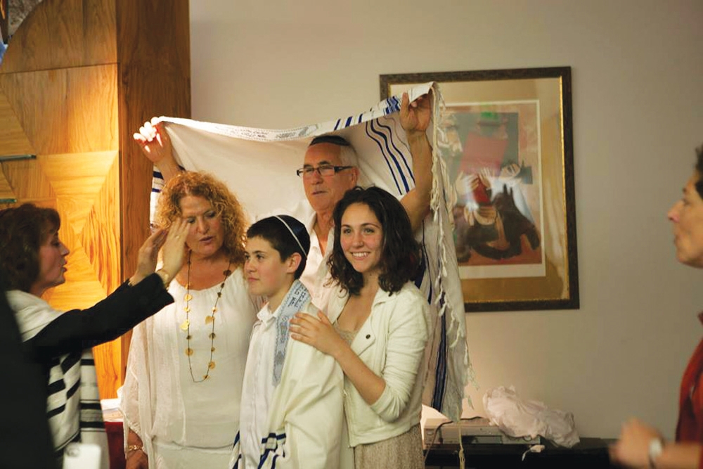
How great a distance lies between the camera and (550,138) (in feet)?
13.4

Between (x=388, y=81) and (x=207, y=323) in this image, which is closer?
(x=207, y=323)

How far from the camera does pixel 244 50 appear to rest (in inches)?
165

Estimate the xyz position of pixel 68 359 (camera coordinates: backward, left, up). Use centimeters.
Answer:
(-200, 74, -33)

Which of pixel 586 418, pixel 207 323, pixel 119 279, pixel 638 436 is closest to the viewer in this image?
pixel 638 436

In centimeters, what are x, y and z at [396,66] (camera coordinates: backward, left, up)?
(-412, -24, 90)

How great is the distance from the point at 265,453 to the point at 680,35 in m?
3.23

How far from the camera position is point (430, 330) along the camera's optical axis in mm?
2334

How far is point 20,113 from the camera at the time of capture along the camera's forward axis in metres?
3.50

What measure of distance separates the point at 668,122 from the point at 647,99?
17cm

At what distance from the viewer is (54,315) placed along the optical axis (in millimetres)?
1979

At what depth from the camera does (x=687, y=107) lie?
407 cm

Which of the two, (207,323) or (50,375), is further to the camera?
(207,323)

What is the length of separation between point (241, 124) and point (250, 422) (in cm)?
228

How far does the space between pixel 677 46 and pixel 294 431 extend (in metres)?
3.11

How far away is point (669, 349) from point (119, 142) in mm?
2977

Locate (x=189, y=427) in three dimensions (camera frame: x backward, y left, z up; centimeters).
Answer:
(-246, 52, -62)

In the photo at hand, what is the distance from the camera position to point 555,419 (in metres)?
3.82

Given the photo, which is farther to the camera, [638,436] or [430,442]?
[430,442]

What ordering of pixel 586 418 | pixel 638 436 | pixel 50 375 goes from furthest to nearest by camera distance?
pixel 586 418
pixel 50 375
pixel 638 436

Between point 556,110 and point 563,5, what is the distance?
56cm

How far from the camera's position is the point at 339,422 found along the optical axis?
2.18m

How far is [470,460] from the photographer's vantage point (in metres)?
3.60
